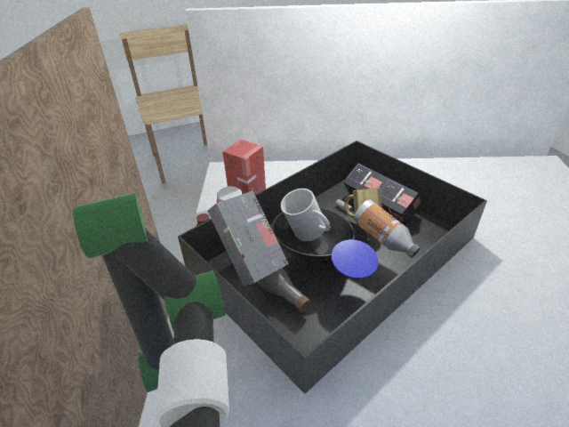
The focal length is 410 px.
[request] How far does the bottle at <385, 229> lie from the point of view of this shot?
A) 190.1 cm B) 90.0 cm
[reply] B
[request] ok so the box at <247, 237> and pixel <196, 344>, which one is further away from the camera in this shot
A) the box at <247, 237> B) pixel <196, 344>
[reply] A
[request] How far into the scene is the coaster at <355, 259>, counting from the camera?
A) 182.5 cm B) 86.7 cm
[reply] B
[request] Check whether the distance from the camera to pixel <144, 260> is below 20 cm.
A) Yes B) No
[reply] B
[request] Depth of the mug at <306, 220> from the viewer?
A) 91.6 cm B) 169.5 cm
[reply] A
[request] How much distance lies between the coaster at <355, 259> and the box at <247, 237>, point to point?
A) 16.3 cm B) 23.4 cm
[reply] B
[request] If I'm looking through this camera, how far away is pixel <332, 108>?
A) 128.9 cm B) 64.6 cm C) 91.3 cm
[reply] A
